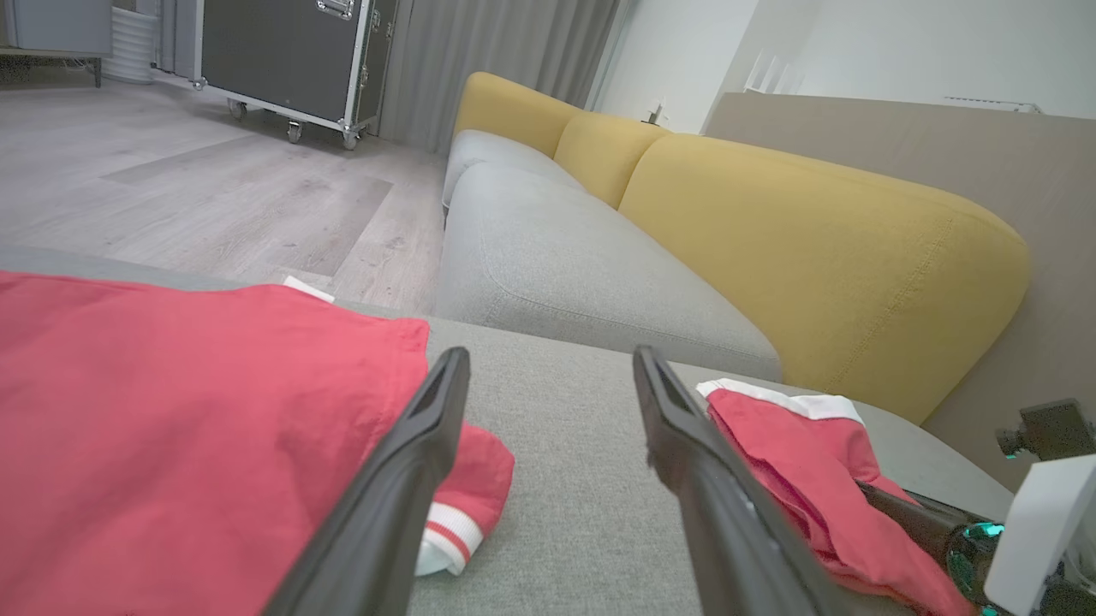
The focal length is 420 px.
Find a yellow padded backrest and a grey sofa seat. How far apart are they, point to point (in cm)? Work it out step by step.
Yellow padded backrest: at (861, 262), depth: about 68.2 cm
Grey sofa seat: at (557, 272), depth: about 62.1 cm
Gap across the image: about 50.6 cm
Depth gap = 68.2 - 62.1 = 6.1 cm
Distance = sqrt(gap across the image^2 + depth gap^2) = sqrt(50.6^2 + 6.1^2) = 51.0 cm
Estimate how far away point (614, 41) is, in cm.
294.8
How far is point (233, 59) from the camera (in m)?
1.863
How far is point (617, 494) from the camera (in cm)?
22.4
